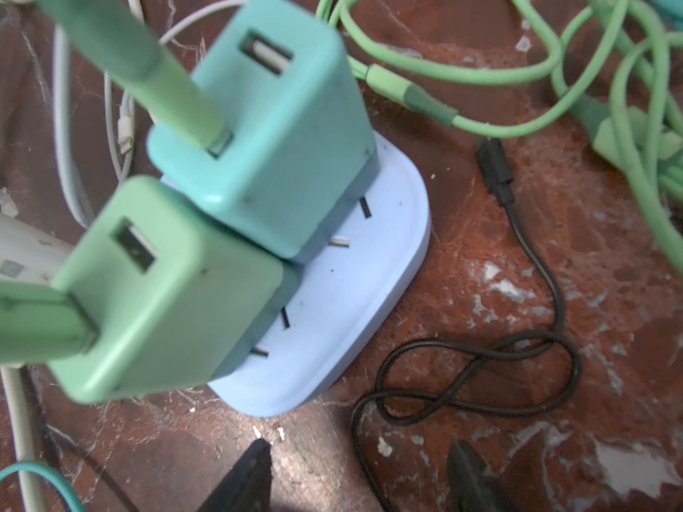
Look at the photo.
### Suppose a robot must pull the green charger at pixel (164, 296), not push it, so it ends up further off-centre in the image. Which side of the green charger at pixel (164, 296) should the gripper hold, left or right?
left

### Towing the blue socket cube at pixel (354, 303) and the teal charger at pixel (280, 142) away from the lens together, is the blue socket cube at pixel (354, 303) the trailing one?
no

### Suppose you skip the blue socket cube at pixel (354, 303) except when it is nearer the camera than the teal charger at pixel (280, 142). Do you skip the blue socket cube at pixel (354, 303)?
yes

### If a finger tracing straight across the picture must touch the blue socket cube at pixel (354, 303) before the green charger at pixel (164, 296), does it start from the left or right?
right

